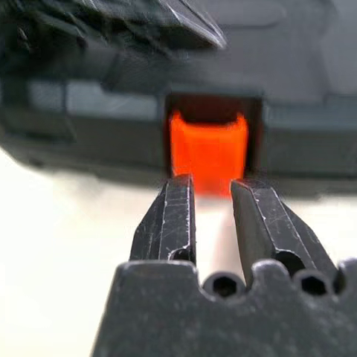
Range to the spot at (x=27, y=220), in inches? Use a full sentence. The distance between the lens and the spot at (x=27, y=220) is 6.7 inches.
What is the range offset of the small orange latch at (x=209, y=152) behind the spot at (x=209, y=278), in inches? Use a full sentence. Seen from the camera, the small orange latch at (x=209, y=152) lies further off than the spot at (x=209, y=278) by about 1.9 inches.
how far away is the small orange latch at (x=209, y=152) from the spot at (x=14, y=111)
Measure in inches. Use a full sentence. The distance of the spot at (x=14, y=111) from the small orange latch at (x=209, y=152) is about 3.3 inches.
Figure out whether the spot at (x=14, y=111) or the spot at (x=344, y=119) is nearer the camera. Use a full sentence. Looking at the spot at (x=344, y=119) and the spot at (x=14, y=111), what sits nearer the lens is the spot at (x=344, y=119).
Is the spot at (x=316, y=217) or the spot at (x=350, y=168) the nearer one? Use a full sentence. Of the spot at (x=316, y=217) and the spot at (x=350, y=168), nearest the camera position is the spot at (x=350, y=168).
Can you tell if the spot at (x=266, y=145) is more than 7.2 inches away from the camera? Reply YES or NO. NO
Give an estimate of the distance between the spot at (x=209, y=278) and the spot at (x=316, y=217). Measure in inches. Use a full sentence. The spot at (x=316, y=217) lies at a distance from the spot at (x=209, y=278) of about 4.2 inches.
